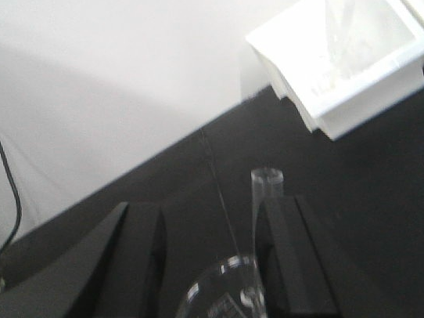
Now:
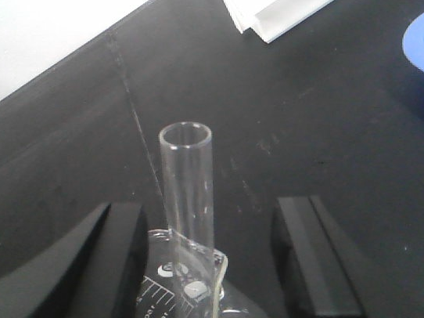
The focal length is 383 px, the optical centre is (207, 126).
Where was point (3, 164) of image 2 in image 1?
hidden
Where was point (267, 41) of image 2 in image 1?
[333, 140]
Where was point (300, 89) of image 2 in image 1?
[359, 178]
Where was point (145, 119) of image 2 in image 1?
[228, 198]
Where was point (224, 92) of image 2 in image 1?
[295, 179]
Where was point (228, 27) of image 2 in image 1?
[300, 128]
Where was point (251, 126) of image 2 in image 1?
[317, 206]
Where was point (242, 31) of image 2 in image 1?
[311, 131]
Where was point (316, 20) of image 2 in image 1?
[374, 124]
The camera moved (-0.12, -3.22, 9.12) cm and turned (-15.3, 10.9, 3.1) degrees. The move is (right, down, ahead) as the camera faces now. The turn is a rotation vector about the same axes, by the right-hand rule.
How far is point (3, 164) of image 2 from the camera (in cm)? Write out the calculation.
Match in image 1: hidden, so can't triangulate
Estimated depth ~ 49.5 cm
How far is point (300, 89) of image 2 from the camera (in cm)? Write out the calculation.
Match in image 1: (359, 178)
Lens distortion: small
Corrected for the turn = (359, 178) rotated by (15.3, -10.9, -3.1) degrees = (279, 69)
Shift in x = 279 - 300 = -21 px
Pixels from centre = 279 - 207 = 72 px
Depth = (focal length * move right - pixels from centre * move ahead) / shift = (383 * (-0.12) - 72 * 9.12) / (-21) = (-45.96 - 656.64) / (-21) = -702.6 / (-21) = 33.5 cm
